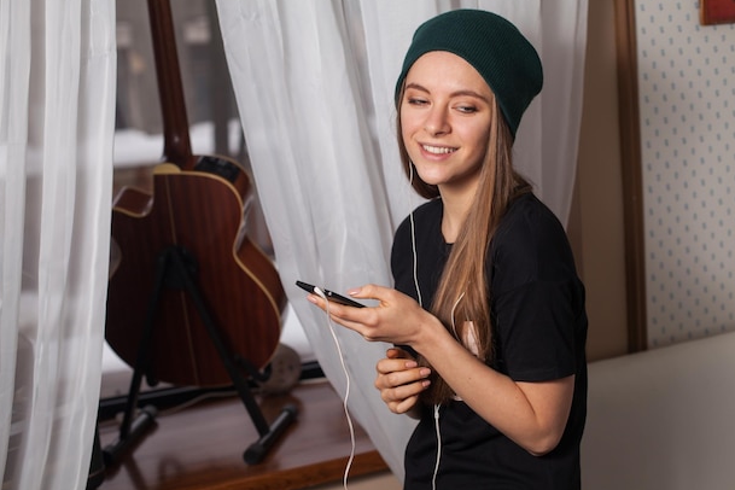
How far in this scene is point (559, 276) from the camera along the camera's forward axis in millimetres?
1118

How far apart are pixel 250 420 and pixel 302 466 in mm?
354

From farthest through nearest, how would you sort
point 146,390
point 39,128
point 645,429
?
point 146,390 > point 645,429 > point 39,128

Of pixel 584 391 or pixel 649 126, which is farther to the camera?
pixel 649 126

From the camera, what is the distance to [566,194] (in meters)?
1.83

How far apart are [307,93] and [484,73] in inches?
19.0

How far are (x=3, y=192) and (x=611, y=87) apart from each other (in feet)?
3.99

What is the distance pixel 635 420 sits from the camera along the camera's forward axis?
189 cm

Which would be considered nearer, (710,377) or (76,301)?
(76,301)

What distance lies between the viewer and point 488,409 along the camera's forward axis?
1124 mm

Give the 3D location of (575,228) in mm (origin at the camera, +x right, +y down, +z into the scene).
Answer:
(435, -34, 1946)

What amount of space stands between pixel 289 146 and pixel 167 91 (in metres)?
0.48

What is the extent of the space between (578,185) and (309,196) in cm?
63

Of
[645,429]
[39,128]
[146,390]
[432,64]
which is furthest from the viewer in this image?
[146,390]

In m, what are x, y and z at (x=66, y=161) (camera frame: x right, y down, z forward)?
(-0.46, -0.13, 1.43)

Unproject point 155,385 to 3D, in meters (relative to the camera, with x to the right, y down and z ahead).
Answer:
(-0.48, 0.32, 2.11)

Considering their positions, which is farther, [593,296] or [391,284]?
[593,296]

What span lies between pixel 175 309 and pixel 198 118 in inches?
19.0

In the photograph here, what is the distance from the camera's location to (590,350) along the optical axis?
6.64ft

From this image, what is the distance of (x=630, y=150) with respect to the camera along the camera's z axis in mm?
1937

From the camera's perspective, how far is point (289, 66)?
158 cm

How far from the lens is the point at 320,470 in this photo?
179 cm

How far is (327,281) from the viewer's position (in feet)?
5.38
